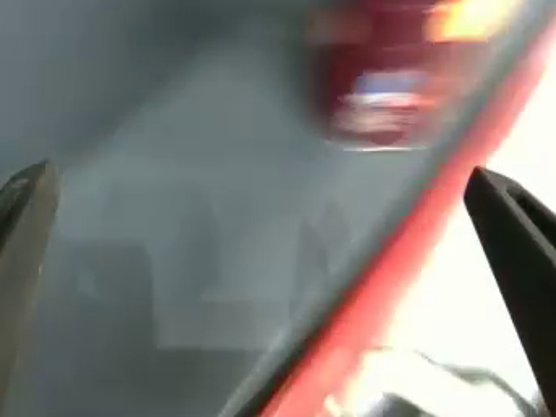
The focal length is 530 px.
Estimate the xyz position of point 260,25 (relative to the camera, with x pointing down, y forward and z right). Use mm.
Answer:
(-96, 281, -9)

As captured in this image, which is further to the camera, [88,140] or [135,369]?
[88,140]

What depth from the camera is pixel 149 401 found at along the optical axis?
7.38 inches

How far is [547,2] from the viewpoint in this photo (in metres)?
0.315

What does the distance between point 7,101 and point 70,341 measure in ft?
0.391

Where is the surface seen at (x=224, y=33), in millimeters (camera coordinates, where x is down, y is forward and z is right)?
(-90, 275, -28)

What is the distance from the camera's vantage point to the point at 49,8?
267 mm

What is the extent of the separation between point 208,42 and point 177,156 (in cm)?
7.0

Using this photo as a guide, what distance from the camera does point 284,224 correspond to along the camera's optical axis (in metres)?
0.227

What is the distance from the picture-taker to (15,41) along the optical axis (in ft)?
0.836

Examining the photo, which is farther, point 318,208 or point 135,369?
point 318,208

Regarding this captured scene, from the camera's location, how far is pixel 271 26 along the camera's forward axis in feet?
0.923

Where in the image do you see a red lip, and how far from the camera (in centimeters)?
(389,278), 22.9 centimeters

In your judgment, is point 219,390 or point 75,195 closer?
point 219,390

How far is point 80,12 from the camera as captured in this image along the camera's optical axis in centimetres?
26.8

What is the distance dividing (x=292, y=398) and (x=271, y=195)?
8.3 cm

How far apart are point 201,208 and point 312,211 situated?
4.7cm

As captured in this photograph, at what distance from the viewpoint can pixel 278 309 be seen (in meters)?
0.210
